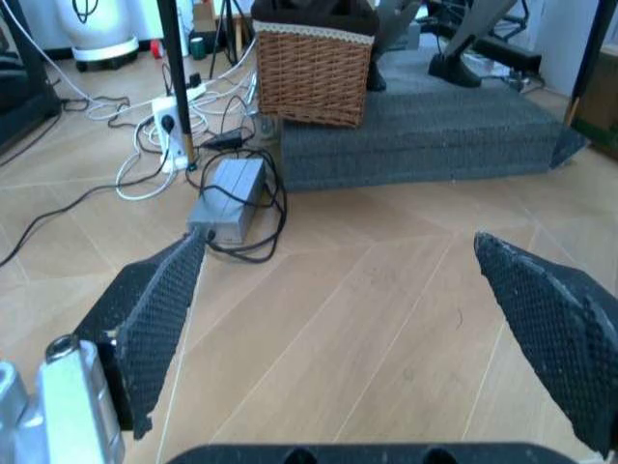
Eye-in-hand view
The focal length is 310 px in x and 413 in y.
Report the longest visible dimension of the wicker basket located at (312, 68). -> Somewhere around 11.2 in.
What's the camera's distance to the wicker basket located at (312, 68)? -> 32.1 in, roughly.
